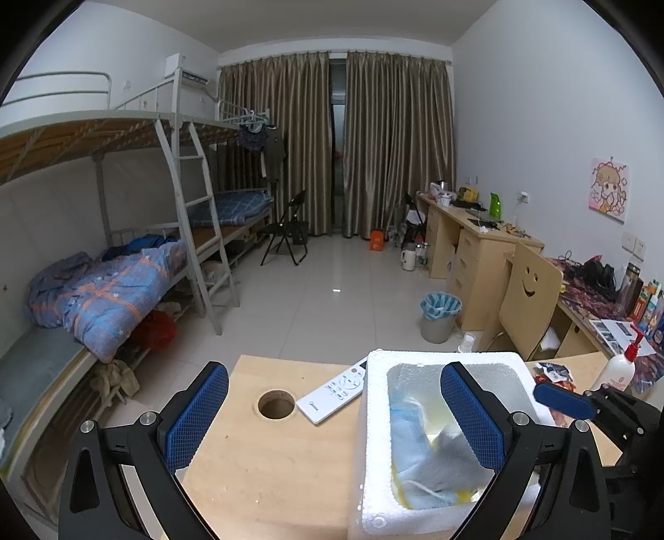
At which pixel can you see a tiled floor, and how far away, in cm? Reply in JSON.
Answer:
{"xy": [332, 299], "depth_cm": 195.0}

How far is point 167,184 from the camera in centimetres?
210.7

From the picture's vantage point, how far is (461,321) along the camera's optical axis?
5.093 ft

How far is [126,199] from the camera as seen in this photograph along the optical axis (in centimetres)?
158.9

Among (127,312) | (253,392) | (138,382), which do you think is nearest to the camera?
(253,392)

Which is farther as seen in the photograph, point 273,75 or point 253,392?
point 273,75

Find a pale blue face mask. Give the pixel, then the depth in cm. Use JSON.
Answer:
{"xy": [411, 436], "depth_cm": 21.6}

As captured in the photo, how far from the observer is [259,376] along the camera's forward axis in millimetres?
385

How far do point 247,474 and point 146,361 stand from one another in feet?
4.75

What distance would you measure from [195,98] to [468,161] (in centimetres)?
332.3

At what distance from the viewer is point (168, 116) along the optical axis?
38.33 inches

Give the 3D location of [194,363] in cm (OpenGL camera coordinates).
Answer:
(-80.6, -43.4, -127.7)

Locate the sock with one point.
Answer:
[452,453]

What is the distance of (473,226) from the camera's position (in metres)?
1.43

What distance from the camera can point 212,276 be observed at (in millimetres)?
1801

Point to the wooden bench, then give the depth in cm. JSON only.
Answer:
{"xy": [266, 470], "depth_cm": 24.4}

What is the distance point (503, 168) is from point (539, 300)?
1581 mm

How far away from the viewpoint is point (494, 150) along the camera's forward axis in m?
1.73

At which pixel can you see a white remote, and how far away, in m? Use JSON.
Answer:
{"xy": [336, 393], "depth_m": 0.342}

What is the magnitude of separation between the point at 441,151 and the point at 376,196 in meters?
1.05

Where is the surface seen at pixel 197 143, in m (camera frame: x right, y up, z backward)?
(-0.876, 0.932, -1.274)

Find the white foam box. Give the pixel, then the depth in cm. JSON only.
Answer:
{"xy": [415, 362], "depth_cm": 21.8}

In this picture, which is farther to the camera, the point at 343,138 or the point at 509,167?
the point at 343,138
